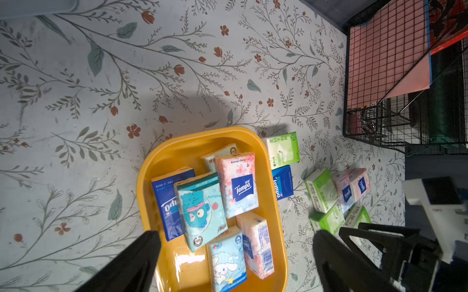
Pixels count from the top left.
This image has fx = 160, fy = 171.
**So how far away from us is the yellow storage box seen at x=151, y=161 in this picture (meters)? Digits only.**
0.167

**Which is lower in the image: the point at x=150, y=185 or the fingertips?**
the fingertips

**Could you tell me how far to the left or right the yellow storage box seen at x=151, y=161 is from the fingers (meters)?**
0.083 to the left

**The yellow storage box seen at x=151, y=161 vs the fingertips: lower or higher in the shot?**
higher

